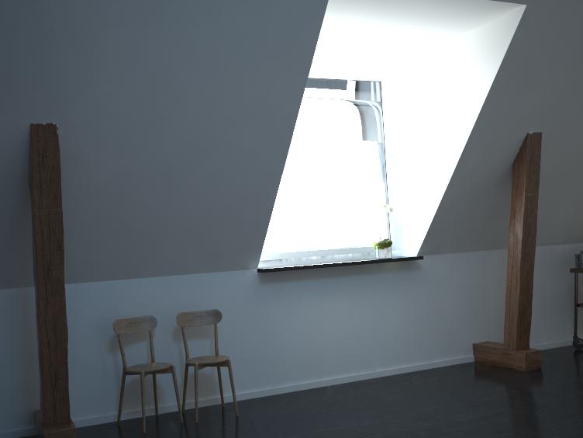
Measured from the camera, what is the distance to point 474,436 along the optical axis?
3759mm

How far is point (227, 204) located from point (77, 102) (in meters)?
1.24

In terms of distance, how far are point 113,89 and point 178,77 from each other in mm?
367

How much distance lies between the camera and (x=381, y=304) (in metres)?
5.57

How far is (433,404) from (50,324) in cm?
247

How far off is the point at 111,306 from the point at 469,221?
9.70 feet

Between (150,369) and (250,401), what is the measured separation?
92 centimetres

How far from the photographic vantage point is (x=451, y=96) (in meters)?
5.25

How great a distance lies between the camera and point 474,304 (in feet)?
19.6

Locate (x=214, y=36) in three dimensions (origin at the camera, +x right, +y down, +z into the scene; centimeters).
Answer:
(-43, -101, 385)

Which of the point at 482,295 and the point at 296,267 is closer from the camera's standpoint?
the point at 296,267

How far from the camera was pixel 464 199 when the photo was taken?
552 cm

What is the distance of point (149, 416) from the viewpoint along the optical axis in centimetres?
470

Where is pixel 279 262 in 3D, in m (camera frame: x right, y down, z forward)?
(-0.09, 0.34, 5.42)

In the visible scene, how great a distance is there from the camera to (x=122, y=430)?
14.3 ft

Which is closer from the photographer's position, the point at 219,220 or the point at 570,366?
the point at 219,220

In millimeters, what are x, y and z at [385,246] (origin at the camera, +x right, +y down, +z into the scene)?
(765, 224, 5568)

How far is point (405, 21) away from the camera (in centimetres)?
472

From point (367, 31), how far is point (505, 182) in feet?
5.60

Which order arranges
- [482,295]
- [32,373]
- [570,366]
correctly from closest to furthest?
[32,373], [570,366], [482,295]

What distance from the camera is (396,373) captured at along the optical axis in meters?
5.59

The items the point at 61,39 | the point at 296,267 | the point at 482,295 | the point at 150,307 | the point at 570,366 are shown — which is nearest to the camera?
the point at 61,39

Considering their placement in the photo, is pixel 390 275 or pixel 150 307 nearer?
pixel 150 307
